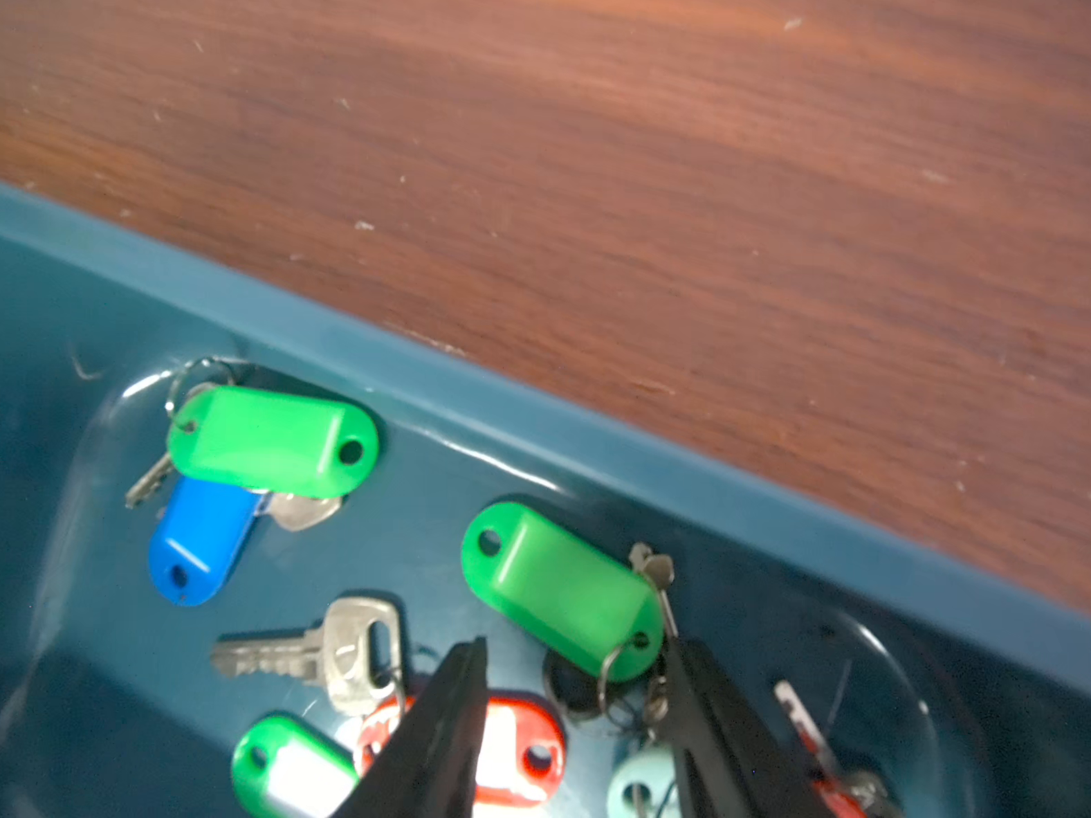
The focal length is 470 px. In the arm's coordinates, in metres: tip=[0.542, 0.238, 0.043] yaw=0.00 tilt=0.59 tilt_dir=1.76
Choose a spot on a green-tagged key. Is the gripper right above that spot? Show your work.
Green-tagged key: at (533, 571)
Where the gripper would land: (560, 649)
Offset right in the image ≈ -0.006 m
Offset up in the image ≈ 0.016 m
Image right, in the arm's axes = (cos(yaw), sin(yaw)) = (cos(0.00), sin(0.00)) = (1.000, 0.000)
Image up, in the arm's axes = (-sin(yaw), cos(yaw)) = (0.000, 1.000)
Move = offset right * image right + offset up * image up = -0.006 * (1.000, 0.000) + 0.016 * (0.000, 1.000) = (-0.006, 0.016) m
New position = tip + move = (0.542, 0.238) + (-0.006, 0.016) = (0.536, 0.254) m
Distance to move = sqrt((-0.006)^2 + 0.016^2) = 0.017 m
Lined up (within 0.02 m)? 0.017 < 0.02, so yes
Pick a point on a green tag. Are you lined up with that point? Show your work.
Green tag: at (294, 776)
Where the gripper would land: (560, 649)
Offset right in the image ≈ -0.067 m
Offset up in the image ≈ -0.034 m
Image right, in the arm's axes = (cos(yaw), sin(yaw)) = (cos(0.00), sin(0.00)) = (1.000, 0.000)
Image up, in the arm's axes = (-sin(yaw), cos(yaw)) = (0.000, 1.000)
Move = offset right * image right + offset up * image up = -0.067 * (1.000, 0.000) + (-0.034) * (0.000, 1.000) = (-0.067, -0.034) m
New position = tip + move = (0.542, 0.238) + (-0.067, -0.034) = (0.475, 0.204) m
Distance to move = sqrt((-0.067)^2 + (-0.034)^2) = 0.075 m
Lined up (within 0.02 m)? 0.075 >= 0.02, so no
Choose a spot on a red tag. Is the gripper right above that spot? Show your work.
Red tag: at (519, 764)
Where the gripper would land: (560, 649)
Offset right in the image ≈ -0.010 m
Offset up in the image ≈ -0.026 m
Image right, in the arm's axes = (cos(yaw), sin(yaw)) = (cos(0.00), sin(0.00)) = (1.000, 0.000)
Image up, in the arm's axes = (-sin(yaw), cos(yaw)) = (0.000, 1.000)
Move = offset right * image right + offset up * image up = -0.010 * (1.000, 0.000) + (-0.026) * (0.000, 1.000) = (-0.010, -0.026) m
New position = tip + move = (0.542, 0.238) + (-0.010, -0.026) = (0.532, 0.212) m
Distance to move = sqrt((-0.010)^2 + (-0.026)^2) = 0.028 m
Lined up (within 0.02 m)? 0.028 >= 0.02, so no
